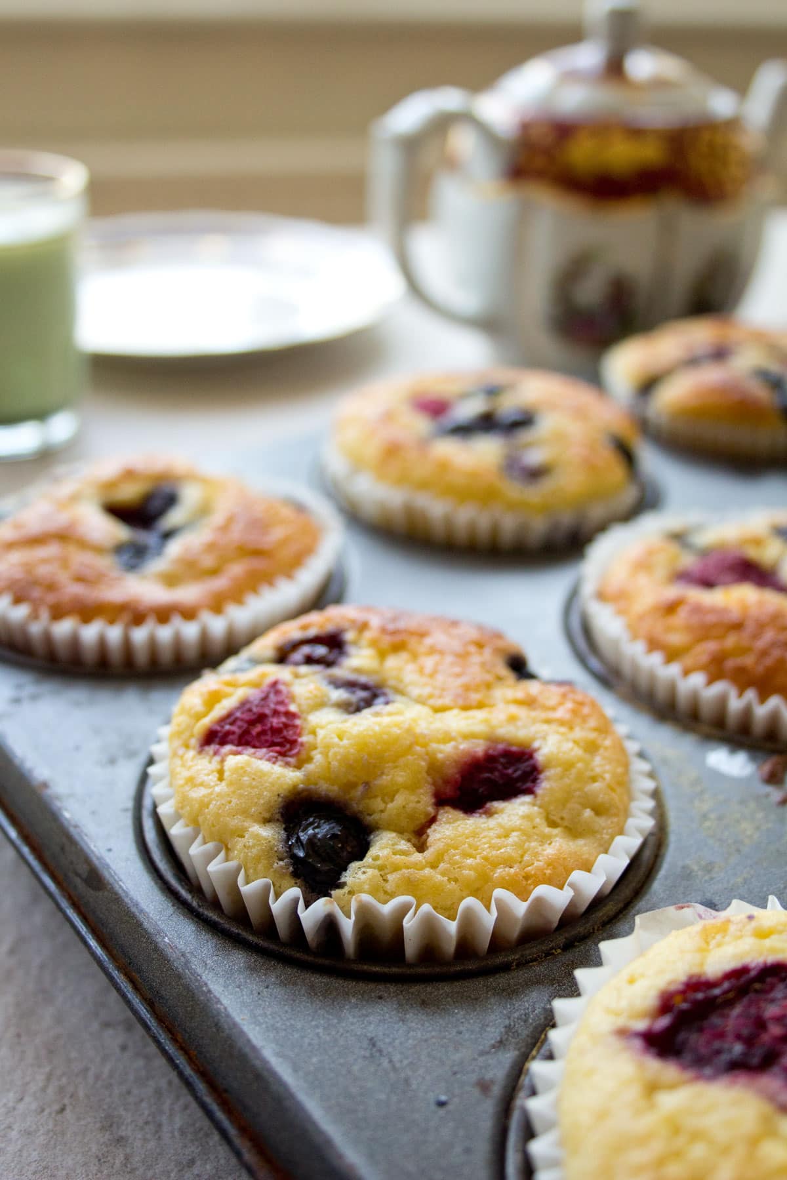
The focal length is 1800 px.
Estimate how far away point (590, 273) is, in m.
0.396
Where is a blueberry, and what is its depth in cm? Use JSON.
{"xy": [486, 421], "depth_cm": 35.4}
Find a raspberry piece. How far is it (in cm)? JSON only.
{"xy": [491, 778], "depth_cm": 26.2}
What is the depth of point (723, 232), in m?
0.401
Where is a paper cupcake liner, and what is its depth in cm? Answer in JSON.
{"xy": [403, 911], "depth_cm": 24.3}
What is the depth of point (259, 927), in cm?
24.9
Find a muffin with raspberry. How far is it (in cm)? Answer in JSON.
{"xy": [398, 762], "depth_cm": 26.0}
